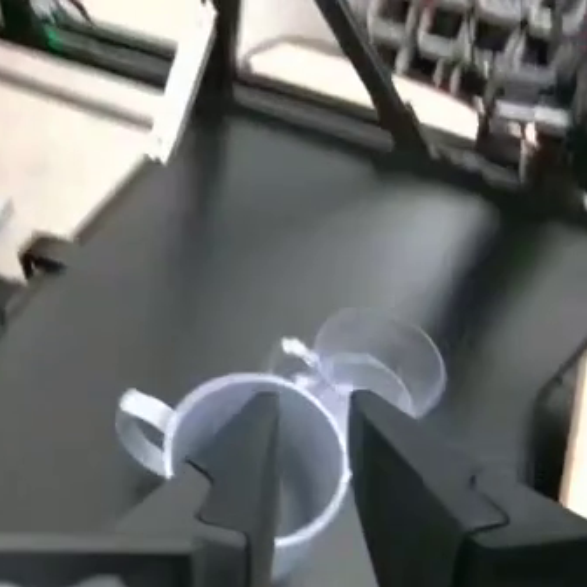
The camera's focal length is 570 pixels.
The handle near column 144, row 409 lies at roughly 11.1 inches from the camera.
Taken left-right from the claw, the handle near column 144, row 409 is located 2.7 inches to the left.
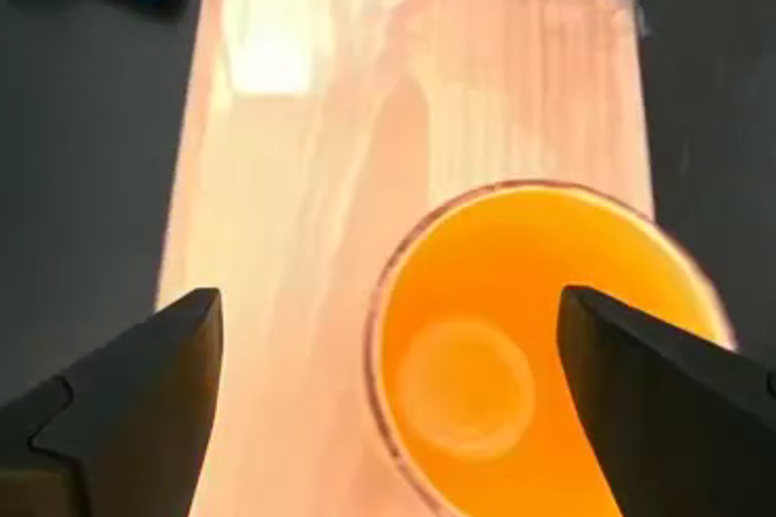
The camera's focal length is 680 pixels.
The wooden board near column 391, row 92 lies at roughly 11.9 inches from the camera.
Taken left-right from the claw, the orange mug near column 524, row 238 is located 1.8 inches to the right.
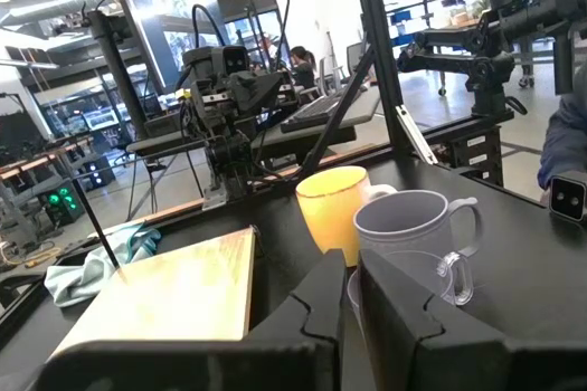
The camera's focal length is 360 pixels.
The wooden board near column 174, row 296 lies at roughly 15.7 inches from the camera.
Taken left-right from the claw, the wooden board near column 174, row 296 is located 6.7 inches to the left.
